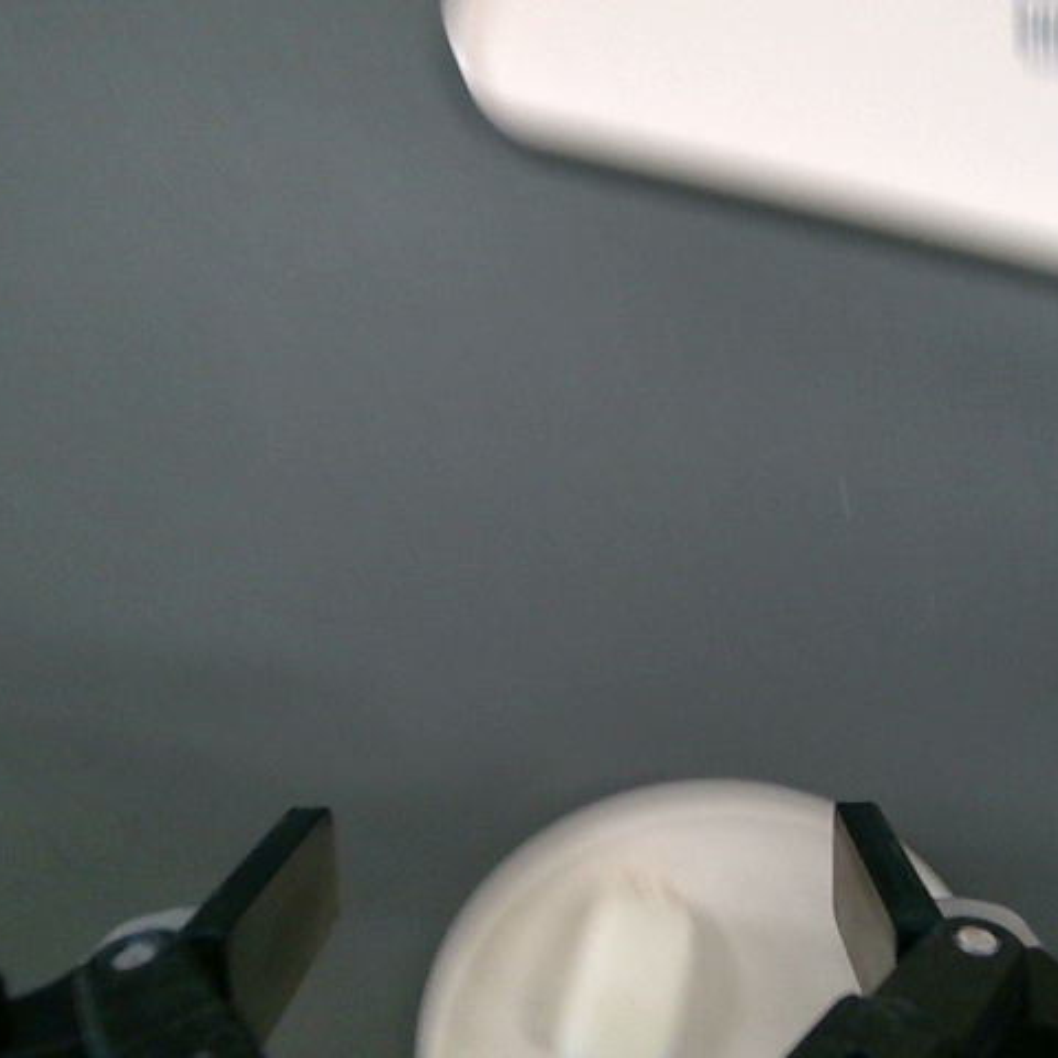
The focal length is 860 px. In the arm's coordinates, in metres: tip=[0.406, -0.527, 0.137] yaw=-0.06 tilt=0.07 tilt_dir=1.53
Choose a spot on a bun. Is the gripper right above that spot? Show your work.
Bun: at (631, 981)
Going straight down, the gripper lands at: (614, 705)
Error right in the image ≈ 0.004 m
Error up in the image ≈ -0.096 m
Image right, in the arm's axes = (cos(yaw), sin(yaw)) = (cos(-0.06), sin(-0.06)) = (0.998, -0.060)
Image up, in the arm's axes = (-sin(yaw), cos(yaw)) = (0.060, 0.998)
Move = error right · image right + error up · image up = 0.004 · (0.998, -0.060) + (-0.096) · (0.060, 0.998) = (-0.002, -0.096) m
Goal = tip + move = (0.406, -0.527) + (-0.002, -0.096) = (0.404, -0.623) m
Length of the move = √((-0.002)² + (-0.096)²) = 0.096 m
Lined up (within 0.02 m)? 0.096 ≥ 0.02, so no
